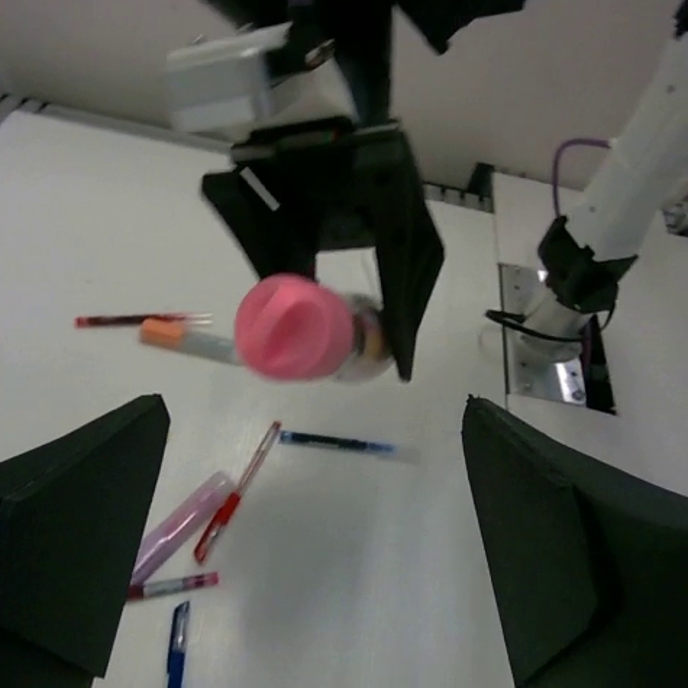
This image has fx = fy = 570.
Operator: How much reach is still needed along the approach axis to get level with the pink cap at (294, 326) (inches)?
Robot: 2.5
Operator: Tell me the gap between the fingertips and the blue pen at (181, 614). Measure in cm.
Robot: 37.7
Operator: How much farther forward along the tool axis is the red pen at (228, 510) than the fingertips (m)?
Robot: 0.127
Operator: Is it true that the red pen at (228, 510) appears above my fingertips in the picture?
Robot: no
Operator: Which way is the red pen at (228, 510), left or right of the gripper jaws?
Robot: left
